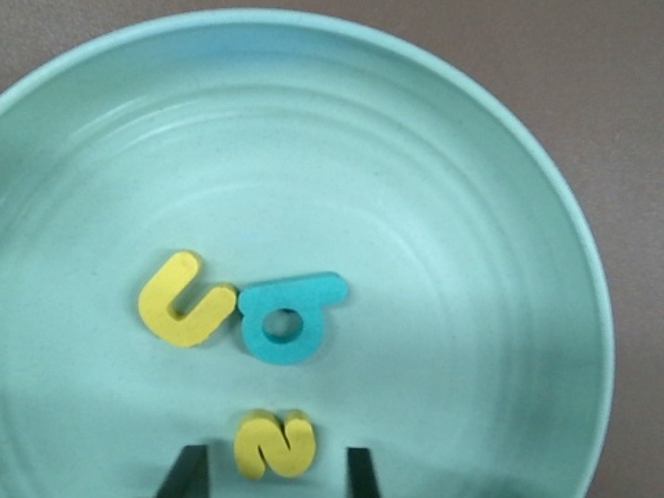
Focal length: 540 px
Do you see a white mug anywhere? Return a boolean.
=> False
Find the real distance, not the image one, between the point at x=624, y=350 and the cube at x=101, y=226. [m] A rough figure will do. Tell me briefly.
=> I can't tell, because I don't see any cube.
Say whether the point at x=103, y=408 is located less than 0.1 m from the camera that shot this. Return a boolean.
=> False
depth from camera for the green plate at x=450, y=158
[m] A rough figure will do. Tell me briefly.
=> It's about 0.15 m away.
